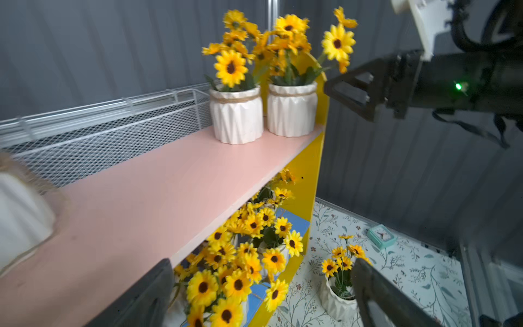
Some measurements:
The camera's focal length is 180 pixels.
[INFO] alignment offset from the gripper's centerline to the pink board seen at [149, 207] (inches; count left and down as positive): [4.7, 1.6]
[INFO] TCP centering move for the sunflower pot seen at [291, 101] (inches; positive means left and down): [-1.9, -1.4]
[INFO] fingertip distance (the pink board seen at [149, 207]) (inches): 6.2
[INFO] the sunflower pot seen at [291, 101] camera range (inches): 11.9
